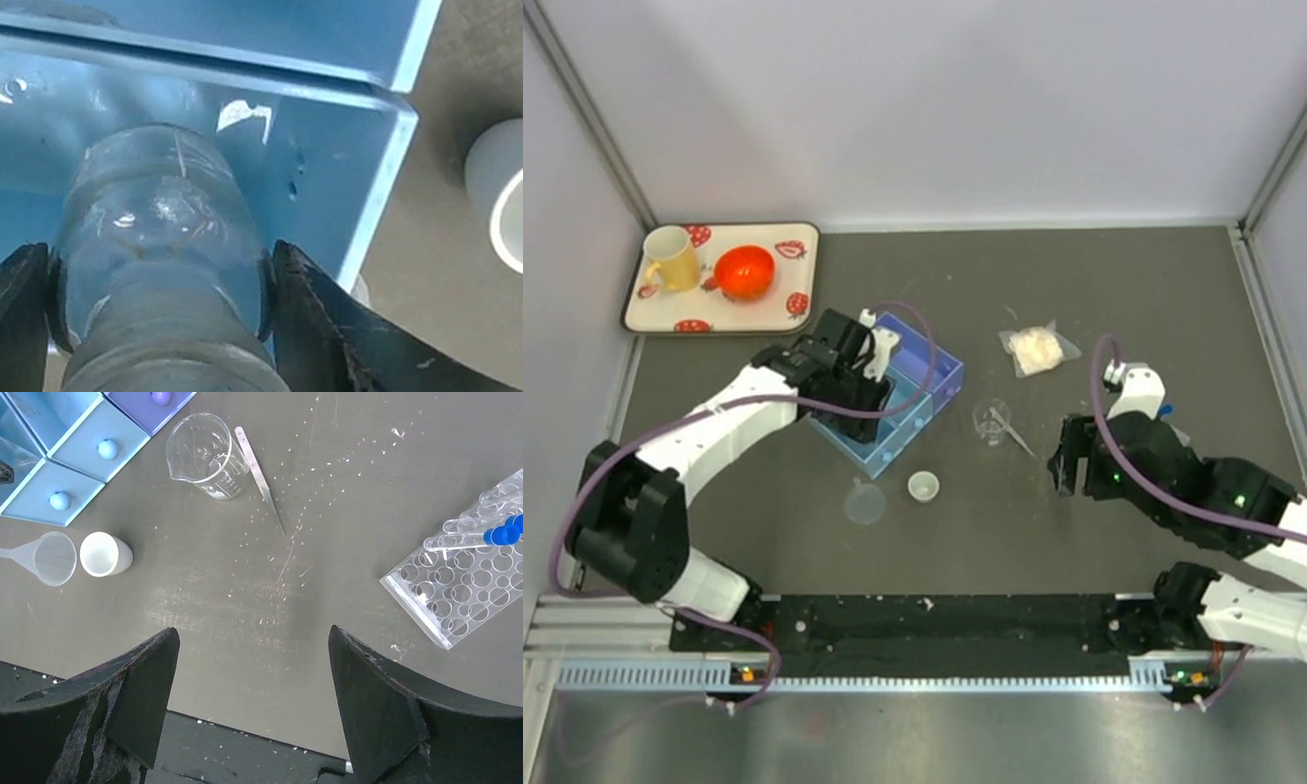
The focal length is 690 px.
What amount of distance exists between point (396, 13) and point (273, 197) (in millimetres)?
77

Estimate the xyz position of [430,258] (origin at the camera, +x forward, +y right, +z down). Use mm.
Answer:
(254, 58, 22)

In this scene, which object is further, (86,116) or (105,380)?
(86,116)

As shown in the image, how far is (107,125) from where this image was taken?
0.21 m

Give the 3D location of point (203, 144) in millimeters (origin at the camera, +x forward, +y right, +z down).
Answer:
(180, -15, -13)

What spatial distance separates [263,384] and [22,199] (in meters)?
0.13

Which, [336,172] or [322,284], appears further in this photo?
[336,172]

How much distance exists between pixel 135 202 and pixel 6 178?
85 millimetres

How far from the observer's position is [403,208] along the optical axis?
0.796 feet

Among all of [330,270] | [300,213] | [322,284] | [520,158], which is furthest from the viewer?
[520,158]

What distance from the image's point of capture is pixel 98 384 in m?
0.10

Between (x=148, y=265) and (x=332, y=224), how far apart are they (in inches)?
1.93

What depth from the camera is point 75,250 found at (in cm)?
13.4

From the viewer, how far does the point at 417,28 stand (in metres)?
0.13

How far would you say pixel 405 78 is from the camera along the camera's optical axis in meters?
0.14

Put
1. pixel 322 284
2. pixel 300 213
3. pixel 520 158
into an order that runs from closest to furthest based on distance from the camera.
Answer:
1. pixel 322 284
2. pixel 300 213
3. pixel 520 158

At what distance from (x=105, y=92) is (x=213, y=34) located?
0.07 metres

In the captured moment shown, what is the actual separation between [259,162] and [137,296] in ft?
0.35

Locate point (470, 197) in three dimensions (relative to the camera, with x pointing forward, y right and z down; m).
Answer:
(0.233, 0.066, 0.000)

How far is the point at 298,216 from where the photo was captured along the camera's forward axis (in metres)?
0.18

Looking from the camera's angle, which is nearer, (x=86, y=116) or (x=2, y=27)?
(x=2, y=27)

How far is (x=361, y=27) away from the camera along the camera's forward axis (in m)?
0.15

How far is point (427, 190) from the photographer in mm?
241
